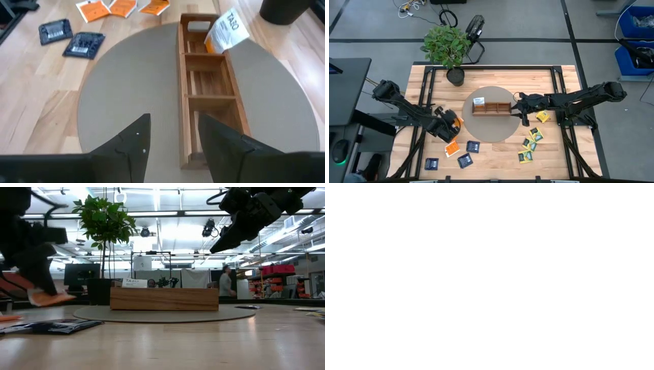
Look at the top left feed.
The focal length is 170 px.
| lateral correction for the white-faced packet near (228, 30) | right |
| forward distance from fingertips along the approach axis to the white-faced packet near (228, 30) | 0.18 m |
